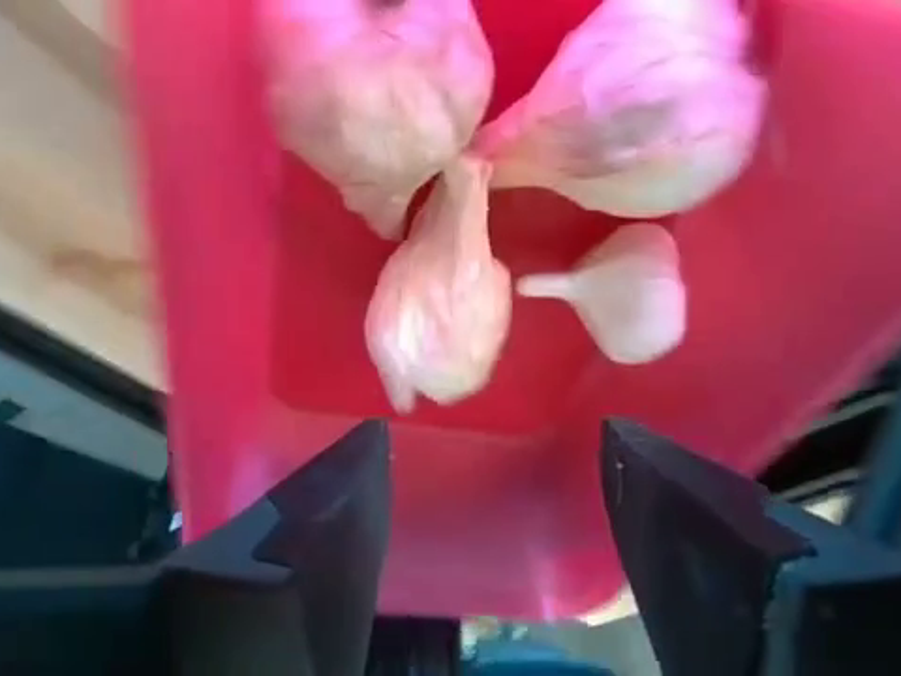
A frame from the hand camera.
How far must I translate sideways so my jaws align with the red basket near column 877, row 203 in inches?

right by 2.4in

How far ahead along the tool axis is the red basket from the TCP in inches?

about 0.3in

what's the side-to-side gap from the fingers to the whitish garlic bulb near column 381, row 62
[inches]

left by 0.9in

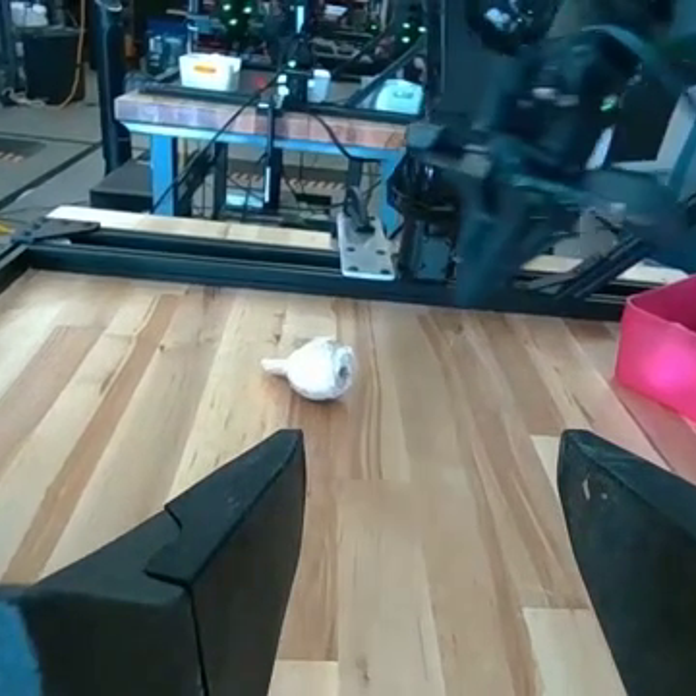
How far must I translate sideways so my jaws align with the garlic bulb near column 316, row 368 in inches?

left by 2.2in

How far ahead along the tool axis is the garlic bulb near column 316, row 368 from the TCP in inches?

about 11.3in

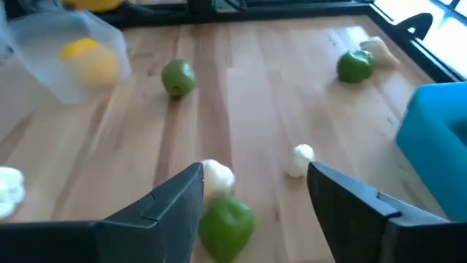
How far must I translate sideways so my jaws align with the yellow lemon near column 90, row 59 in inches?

left by 8.4in

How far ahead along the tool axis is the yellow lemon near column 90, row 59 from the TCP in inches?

about 9.5in

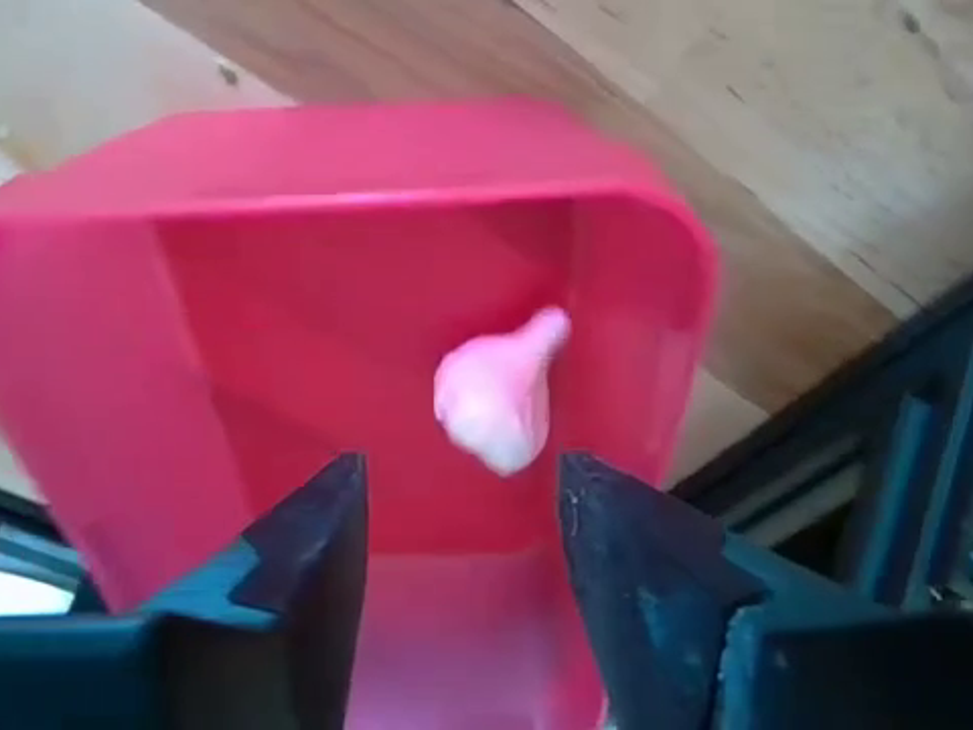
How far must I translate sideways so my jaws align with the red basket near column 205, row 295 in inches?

left by 2.7in

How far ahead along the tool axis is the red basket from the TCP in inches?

about 3.2in

